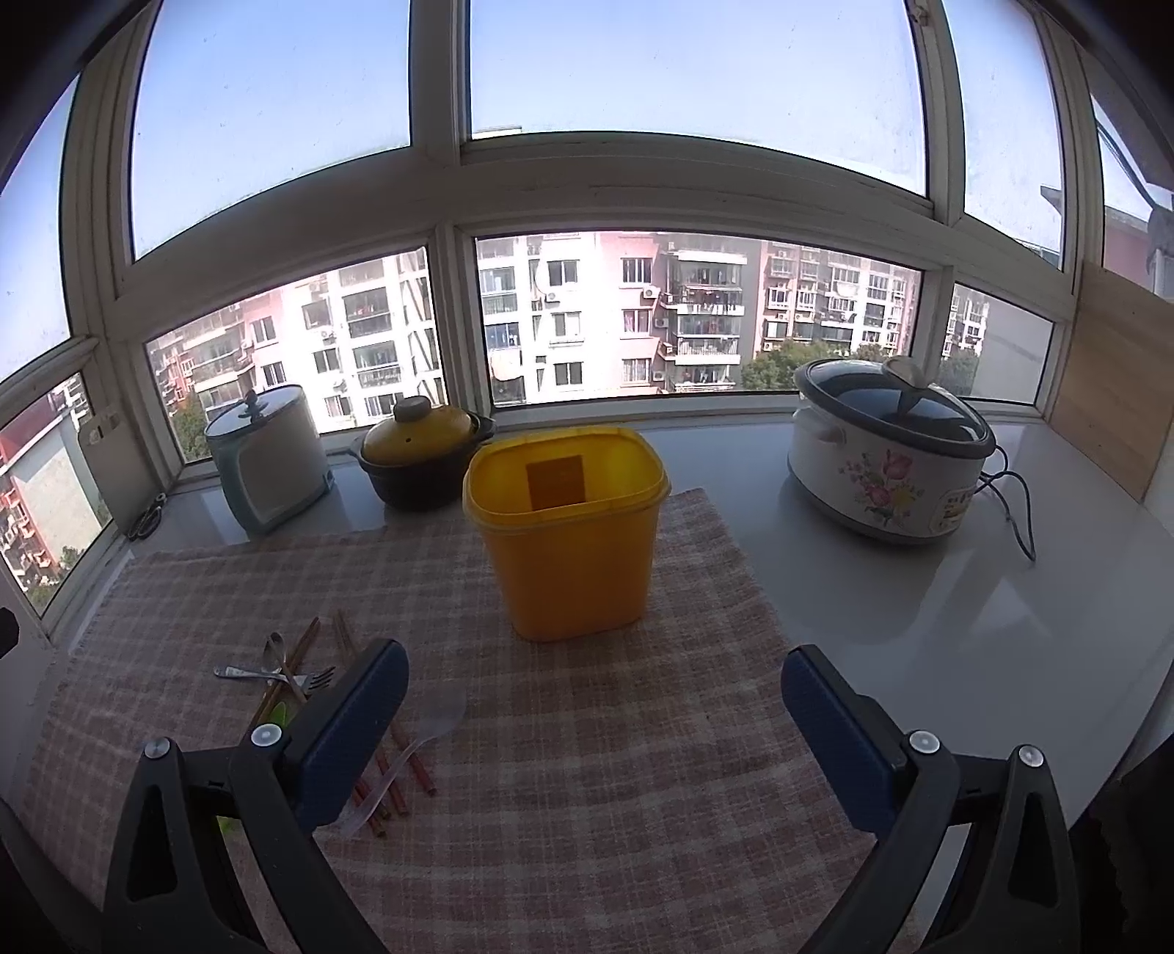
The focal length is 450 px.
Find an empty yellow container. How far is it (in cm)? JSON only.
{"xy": [569, 532], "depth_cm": 29.3}
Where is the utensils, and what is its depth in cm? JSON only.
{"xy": [294, 675], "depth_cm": 32.8}
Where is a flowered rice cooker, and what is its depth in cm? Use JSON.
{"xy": [888, 455], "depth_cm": 37.9}
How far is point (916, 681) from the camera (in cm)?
30.3
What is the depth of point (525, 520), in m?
0.280
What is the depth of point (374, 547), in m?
0.478
